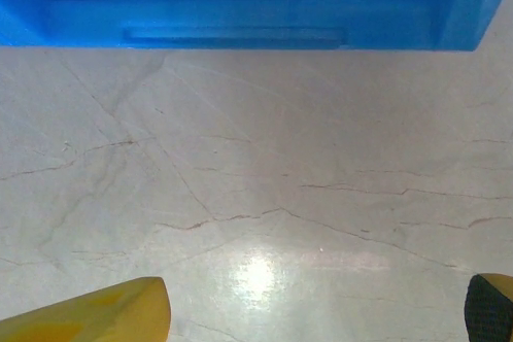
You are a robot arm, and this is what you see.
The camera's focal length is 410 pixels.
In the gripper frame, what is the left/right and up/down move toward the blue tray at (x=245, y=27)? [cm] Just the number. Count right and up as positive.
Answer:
[-2.3, 5.0]
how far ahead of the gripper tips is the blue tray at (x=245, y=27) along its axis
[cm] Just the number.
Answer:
6.4
